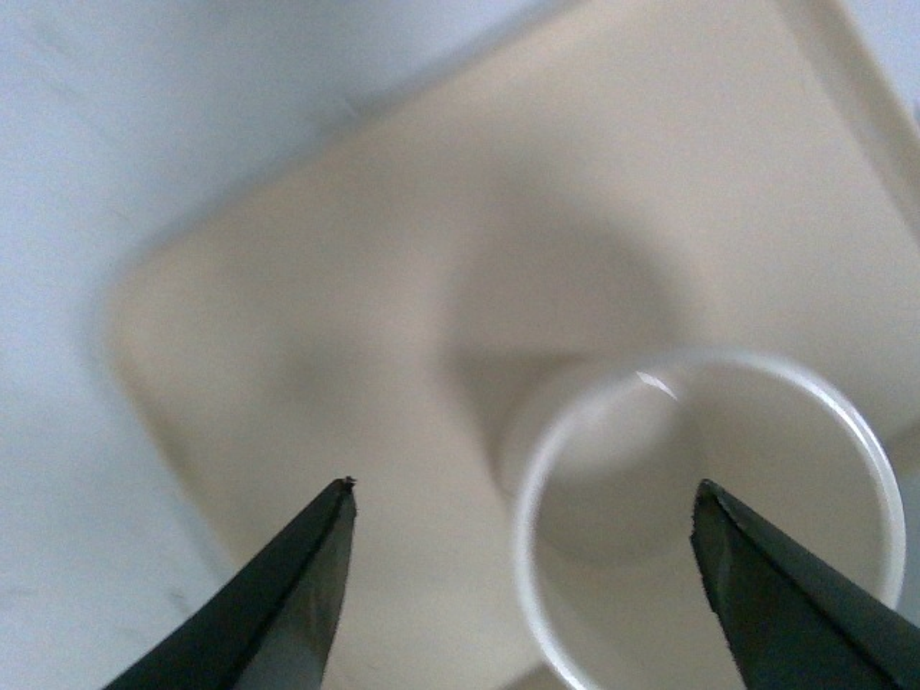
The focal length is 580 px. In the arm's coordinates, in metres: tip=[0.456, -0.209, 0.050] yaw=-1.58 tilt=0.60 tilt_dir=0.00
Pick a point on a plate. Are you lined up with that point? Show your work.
Plate: at (360, 288)
Going straight down, the gripper lands at: (479, 435)
Gap right in the picture ≈ -0.046 m
Gap up in the picture ≈ 0.054 m
Picture right, in the arm's axes = (cos(yaw), sin(yaw)) = (cos(-1.58), sin(-1.58)) = (-0.009, -1.000)
Picture up, in the arm's axes = (-sin(yaw), cos(yaw)) = (1.000, -0.009)
Move = gap right · picture right + gap up · picture up = -0.046 · (-0.009, -1.000) + 0.054 · (1.000, -0.009) = (0.054, 0.046) m
New position = tip + move = (0.456, -0.209) + (0.054, 0.046) = (0.510, -0.163) m
Length of the move = √(0.054² + 0.046²) = 0.071 m
Lined up (within 0.02 m)? 0.071 ≥ 0.02, so no
